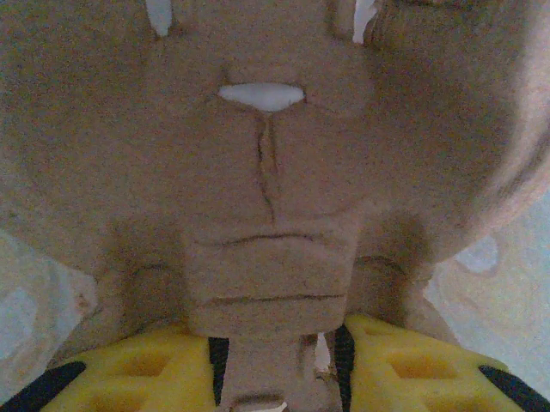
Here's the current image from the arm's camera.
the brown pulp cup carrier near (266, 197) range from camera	3 inches
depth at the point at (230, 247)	3 inches
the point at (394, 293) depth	3 inches
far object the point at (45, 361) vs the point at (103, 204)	the point at (45, 361)
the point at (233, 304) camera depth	3 inches
